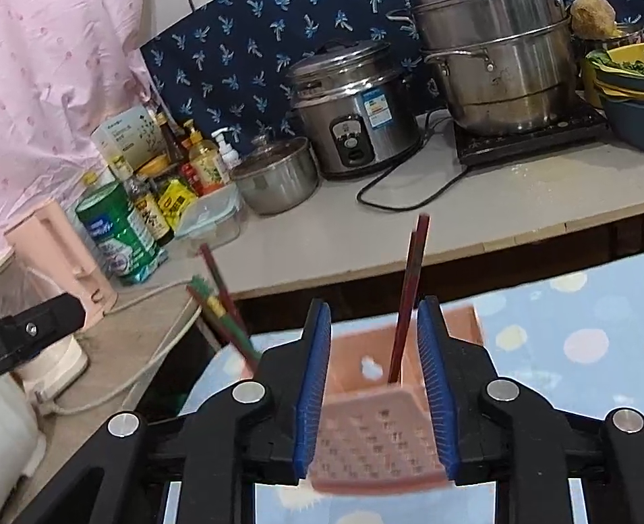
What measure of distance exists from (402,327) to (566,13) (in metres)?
0.636

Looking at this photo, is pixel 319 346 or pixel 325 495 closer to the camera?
pixel 319 346

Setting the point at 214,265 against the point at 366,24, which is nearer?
the point at 214,265

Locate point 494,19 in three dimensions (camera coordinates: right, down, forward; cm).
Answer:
(26.1, -37.0, 52.6)

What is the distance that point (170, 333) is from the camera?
0.591 meters

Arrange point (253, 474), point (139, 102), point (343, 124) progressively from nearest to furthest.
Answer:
point (253, 474) < point (343, 124) < point (139, 102)

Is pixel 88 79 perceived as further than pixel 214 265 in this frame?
Yes

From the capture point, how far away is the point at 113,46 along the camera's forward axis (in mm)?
946

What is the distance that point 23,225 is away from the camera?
0.604 m

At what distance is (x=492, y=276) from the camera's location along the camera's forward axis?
1.996ft

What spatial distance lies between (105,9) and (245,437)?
48.22 inches

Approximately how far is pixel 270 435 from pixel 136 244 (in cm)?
86.0

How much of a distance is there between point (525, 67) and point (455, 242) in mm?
315

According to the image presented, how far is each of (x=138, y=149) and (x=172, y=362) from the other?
0.673 metres

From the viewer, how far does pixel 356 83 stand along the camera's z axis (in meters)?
0.751

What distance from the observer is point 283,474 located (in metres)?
0.071

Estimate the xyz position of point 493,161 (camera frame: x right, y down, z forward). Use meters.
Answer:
(0.309, -0.178, 0.692)

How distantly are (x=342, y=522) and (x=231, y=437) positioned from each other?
32.3 centimetres

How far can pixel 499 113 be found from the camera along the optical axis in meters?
0.628

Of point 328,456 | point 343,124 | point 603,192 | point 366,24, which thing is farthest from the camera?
point 366,24

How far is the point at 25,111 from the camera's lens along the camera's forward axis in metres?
0.735

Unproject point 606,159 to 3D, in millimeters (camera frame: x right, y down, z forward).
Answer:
(457, -155, 546)

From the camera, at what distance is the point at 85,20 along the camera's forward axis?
836 millimetres
